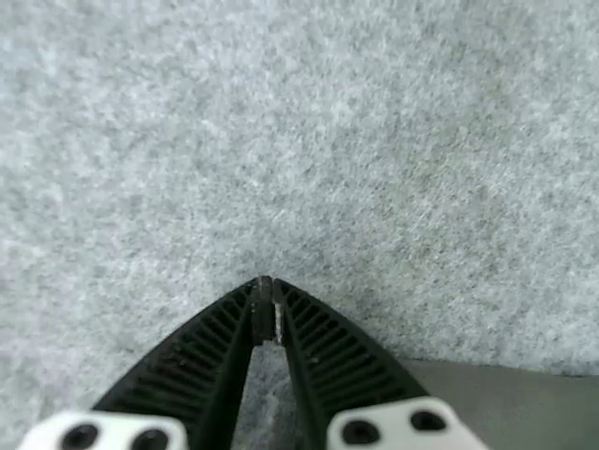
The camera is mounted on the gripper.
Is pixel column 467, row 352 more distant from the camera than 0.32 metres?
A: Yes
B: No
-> B
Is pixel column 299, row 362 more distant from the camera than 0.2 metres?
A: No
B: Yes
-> A
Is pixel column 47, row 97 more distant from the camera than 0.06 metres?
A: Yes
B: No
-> A
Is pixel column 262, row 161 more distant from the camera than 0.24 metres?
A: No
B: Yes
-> A
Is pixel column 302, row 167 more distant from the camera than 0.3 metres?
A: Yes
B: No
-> B
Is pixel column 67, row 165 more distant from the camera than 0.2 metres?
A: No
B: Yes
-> A
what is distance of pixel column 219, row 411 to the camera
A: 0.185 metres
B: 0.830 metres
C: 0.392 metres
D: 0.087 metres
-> D
